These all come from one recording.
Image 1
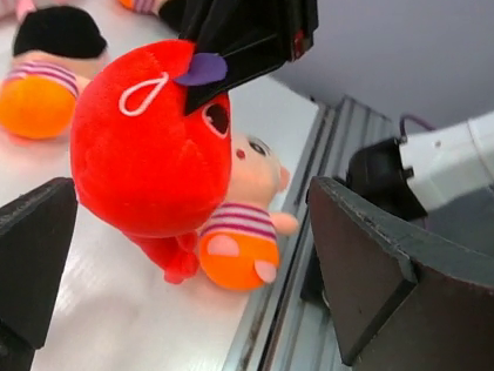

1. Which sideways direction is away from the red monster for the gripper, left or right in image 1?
right
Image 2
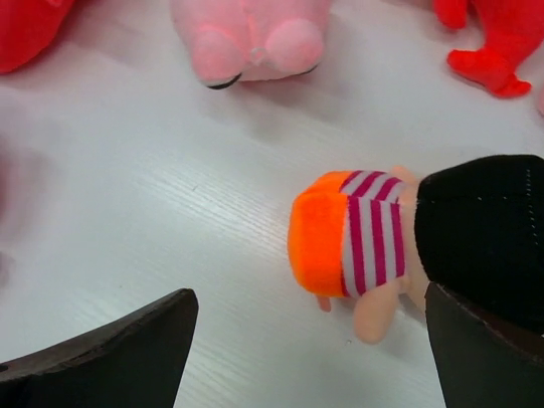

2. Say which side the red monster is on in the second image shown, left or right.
right
